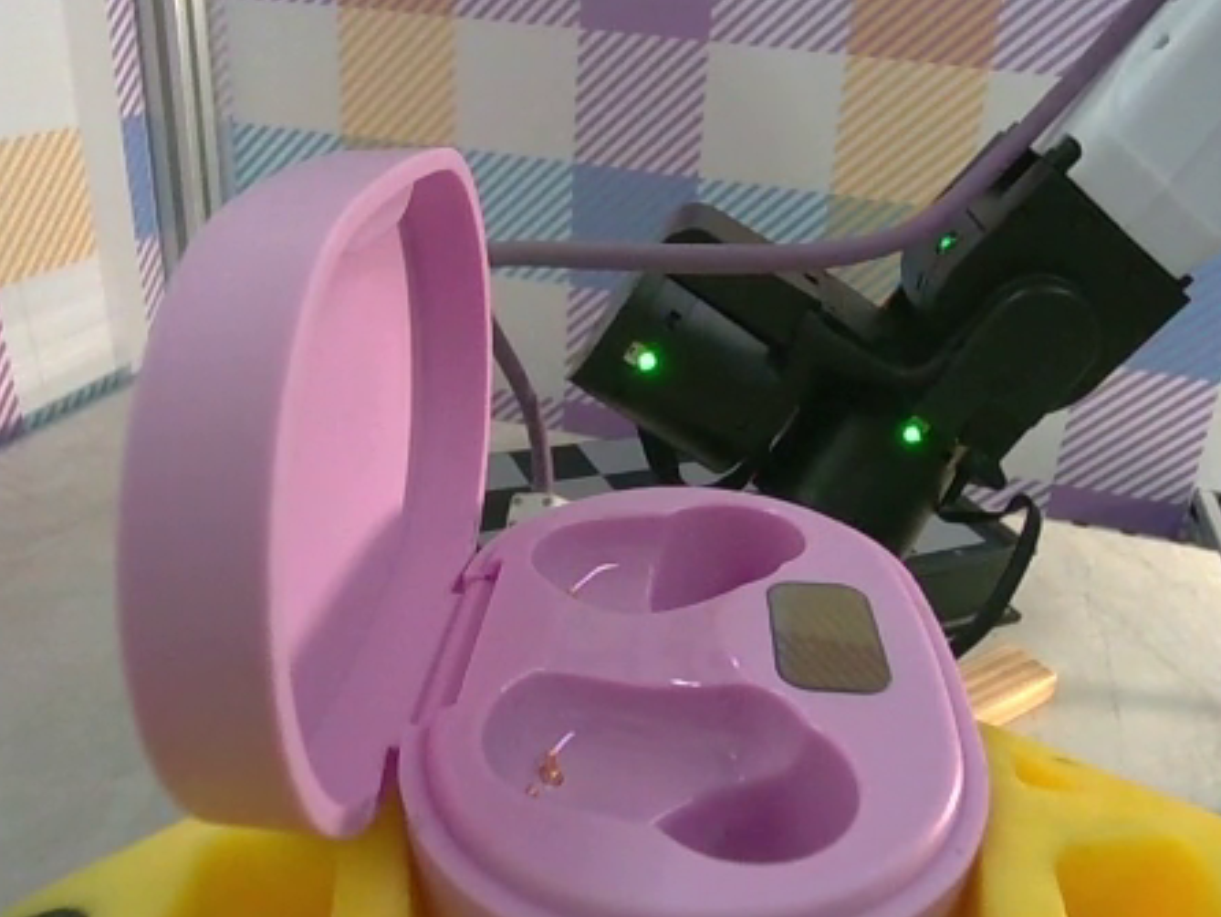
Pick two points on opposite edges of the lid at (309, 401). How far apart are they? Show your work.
True size ≈ 4.1 cm
Edge pixels: (274, 826), (330, 158)
Size in pixels = sqrt((330 - 274)^2 + (826 - 158)^2) = 670 px
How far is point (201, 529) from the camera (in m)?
0.053
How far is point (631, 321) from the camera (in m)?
0.320
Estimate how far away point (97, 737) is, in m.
0.420
